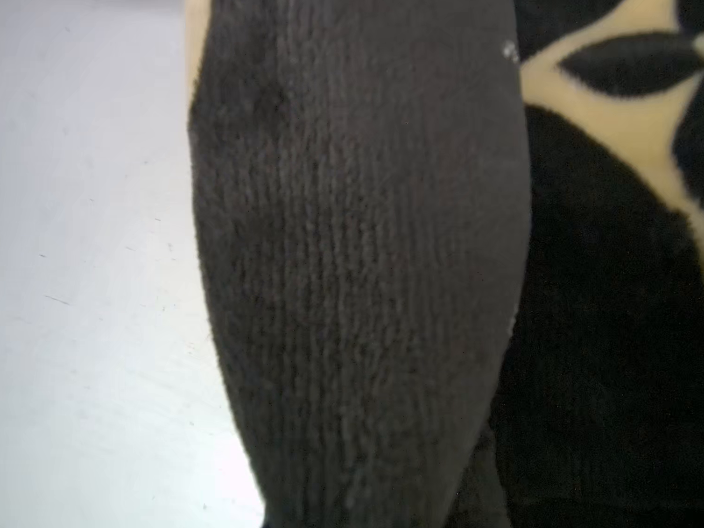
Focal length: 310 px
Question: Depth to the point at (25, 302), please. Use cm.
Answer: roughly 18 cm

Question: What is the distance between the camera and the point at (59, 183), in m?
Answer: roughly 0.19 m

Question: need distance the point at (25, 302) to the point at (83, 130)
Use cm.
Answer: roughly 10 cm

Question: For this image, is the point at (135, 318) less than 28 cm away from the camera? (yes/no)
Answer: yes

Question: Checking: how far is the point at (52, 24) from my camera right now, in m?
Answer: roughly 0.20 m

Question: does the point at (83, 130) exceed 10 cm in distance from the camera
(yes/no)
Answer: yes

